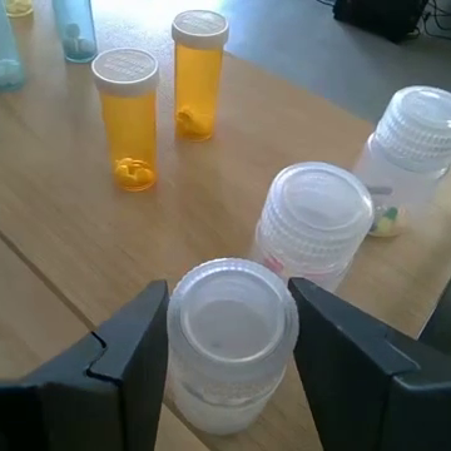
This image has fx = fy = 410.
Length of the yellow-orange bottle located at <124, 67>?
Approx. 0.064 metres
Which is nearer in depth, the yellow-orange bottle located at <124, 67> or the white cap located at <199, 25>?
The yellow-orange bottle
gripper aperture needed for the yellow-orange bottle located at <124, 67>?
Approx. 0.021 metres
